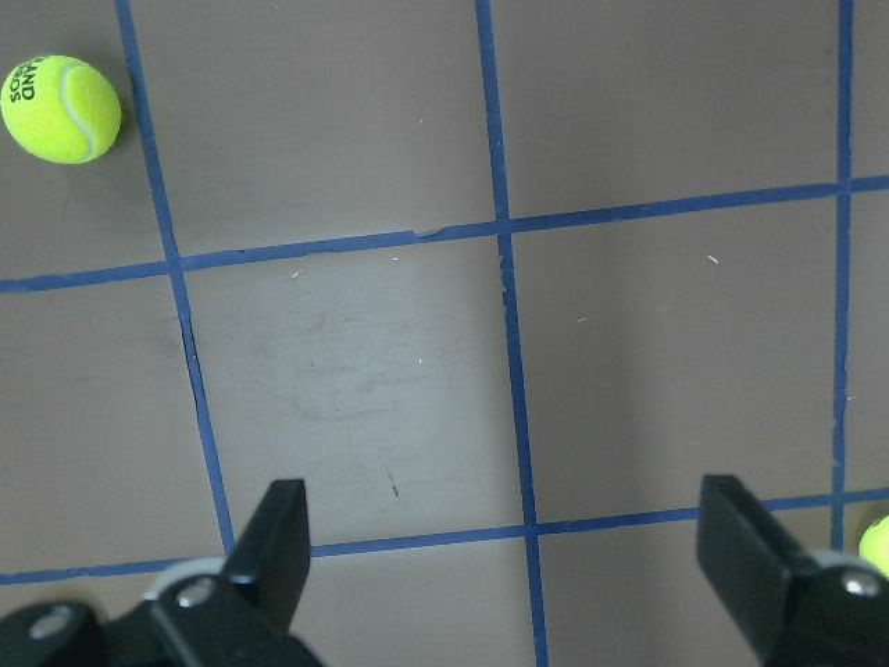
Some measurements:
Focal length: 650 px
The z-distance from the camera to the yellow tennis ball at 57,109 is 0.390 meters.
